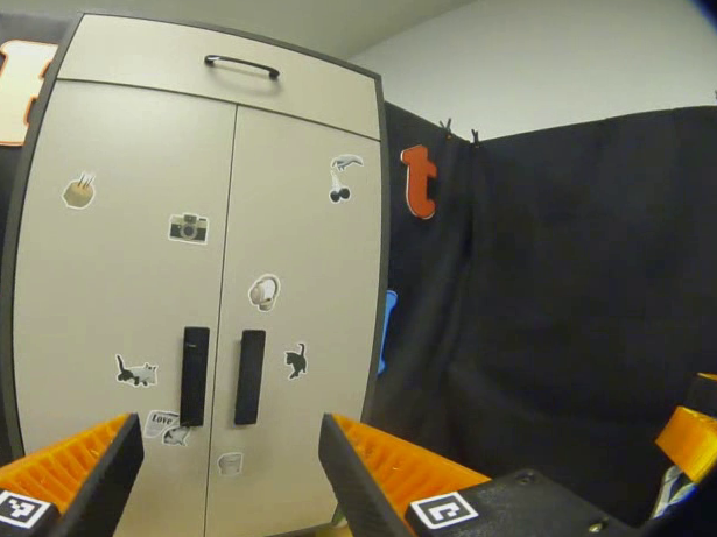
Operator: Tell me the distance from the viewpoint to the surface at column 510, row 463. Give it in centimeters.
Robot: 107.3
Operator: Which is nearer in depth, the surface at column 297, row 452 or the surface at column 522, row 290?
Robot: surface at column 297, row 452
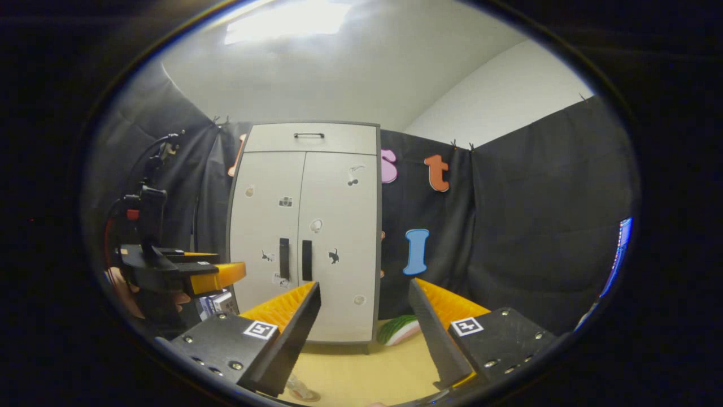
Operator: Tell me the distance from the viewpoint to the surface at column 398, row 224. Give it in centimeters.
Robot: 106.5
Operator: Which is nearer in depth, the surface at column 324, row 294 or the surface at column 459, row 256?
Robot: surface at column 324, row 294
